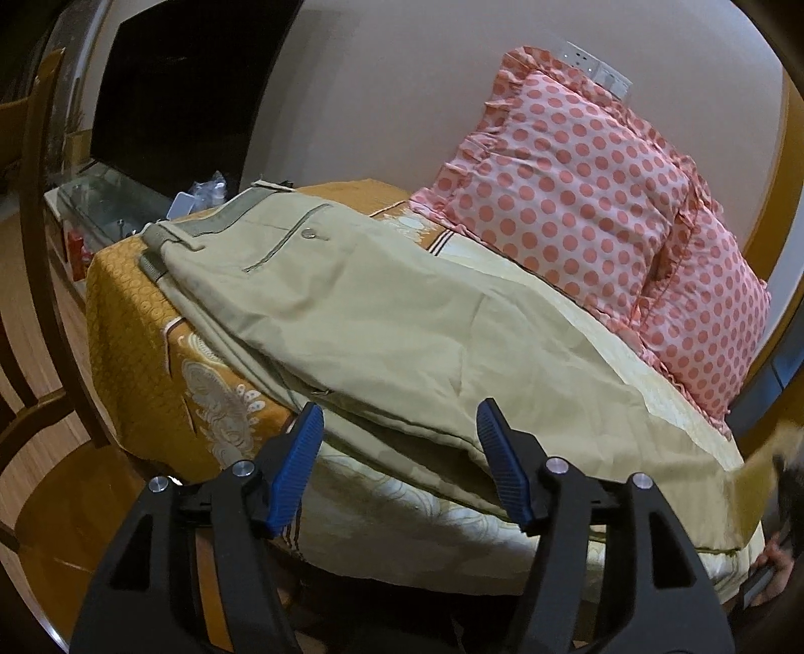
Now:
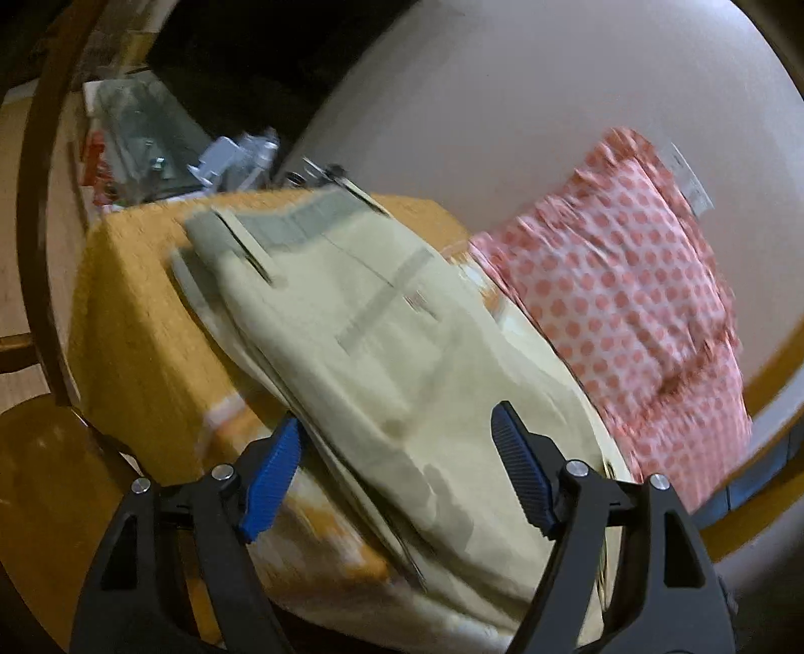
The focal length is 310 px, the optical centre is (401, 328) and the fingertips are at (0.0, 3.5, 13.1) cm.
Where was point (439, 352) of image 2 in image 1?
[330, 260]
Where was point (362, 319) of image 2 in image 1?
[267, 256]
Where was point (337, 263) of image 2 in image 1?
[250, 231]
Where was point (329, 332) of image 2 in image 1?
[238, 268]
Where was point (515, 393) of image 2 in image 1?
[429, 282]
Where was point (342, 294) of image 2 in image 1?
[253, 247]
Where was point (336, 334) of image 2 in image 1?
[244, 268]
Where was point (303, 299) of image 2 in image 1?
[221, 255]
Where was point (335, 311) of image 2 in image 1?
[247, 257]
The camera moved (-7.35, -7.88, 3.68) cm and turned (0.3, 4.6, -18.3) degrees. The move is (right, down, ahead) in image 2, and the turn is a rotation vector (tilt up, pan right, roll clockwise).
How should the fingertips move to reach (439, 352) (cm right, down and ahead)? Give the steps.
Match in image 1: (330, 260)
Lens distortion: small
Corrected for the turn = (330, 260) rotated by (-0.3, -4.6, 18.3) degrees = (329, 237)
Parallax in y = 237 - 352 = -115 px
Pixels from centre = 237 - 328 = -91 px
Depth = (focal length * move down - pixels from centre * move ahead) / parallax = (310 * (-7.88) - (-91) * 3.68) / (-115) = (-2442.8 - (-334.88)) / (-115) = -2107.92 / (-115) = 18.3 cm
Right of the camera = (x - centre x) * depth / focal length = (439 - 401) * 18.3 / 310 = 2.2 cm
Down from the camera = (y - centre y) * depth / focal length = (352 - 328) * 18.3 / 310 = 1.4 cm
From the fingertips = (right, down, depth) - fingertips = (2.2, 1.4, 18.3) - (0.0, 3.5, 13.1) = (2.2, -2.1, 5.2) cm
Would closing now pinch that exact spot? no
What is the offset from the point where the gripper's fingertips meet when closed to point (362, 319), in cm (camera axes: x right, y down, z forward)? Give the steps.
Match in image 1: (267, 256)
Lens distortion: too large to triangulate
Estimated depth: about 16.2 cm
Right of the camera = (x - centre x) * depth / focal length = (362 - 401) * 16.2 / 310 = -2.0 cm
Down from the camera = (y - centre y) * depth / focal length = (319 - 328) * 16.2 / 310 = -0.5 cm
From the fingertips = (right, down, depth) - fingertips = (-2.0, -0.5, 16.2) - (0.0, 3.5, 13.1) = (-2.0, -4.0, 3.1) cm
Would closing now pinch that exact spot? no
